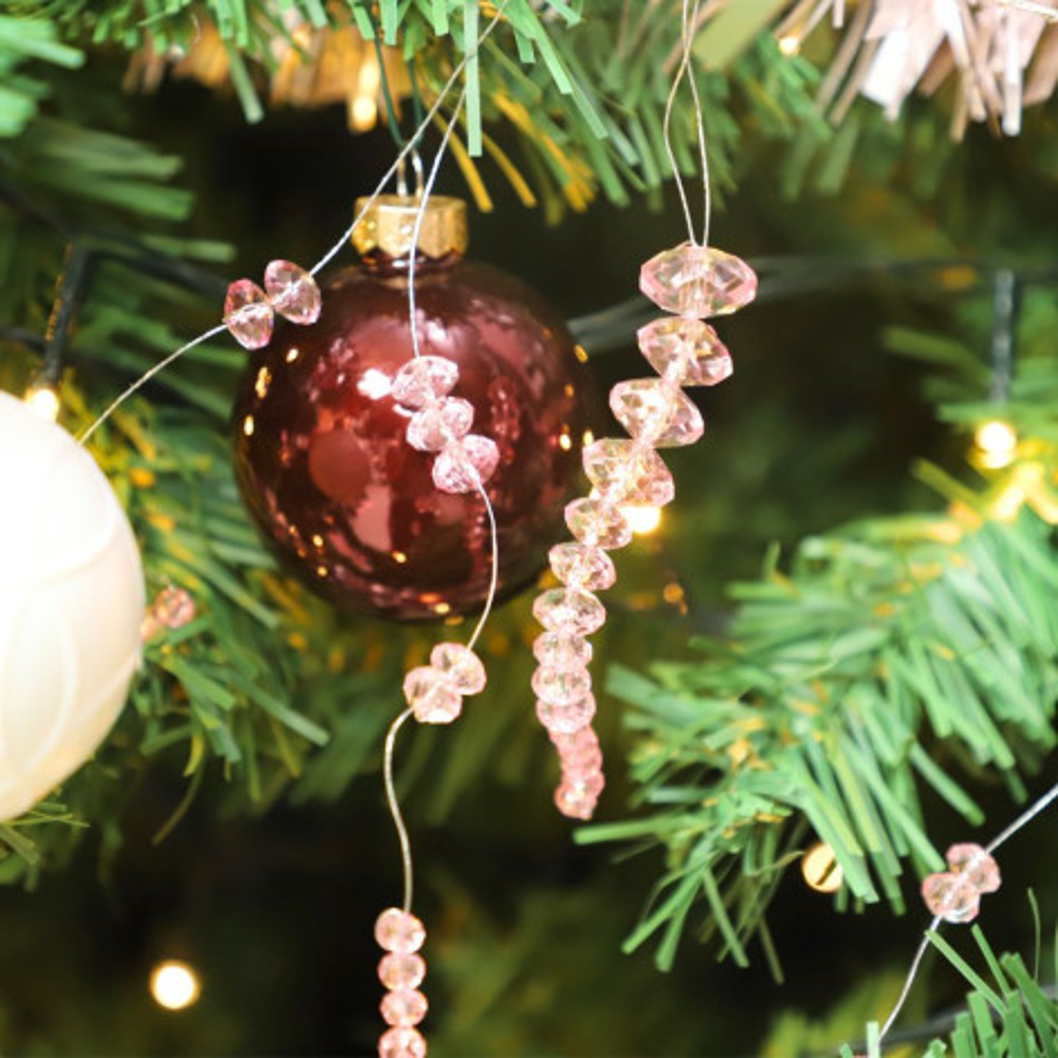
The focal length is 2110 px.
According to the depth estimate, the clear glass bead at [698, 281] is 12.8 inches from the camera.
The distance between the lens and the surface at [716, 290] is 12.8 inches.
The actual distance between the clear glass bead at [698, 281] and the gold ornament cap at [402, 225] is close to 2.4 inches.
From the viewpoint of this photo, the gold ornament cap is 14.1 inches away.
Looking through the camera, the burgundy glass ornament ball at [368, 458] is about 13.6 inches away.
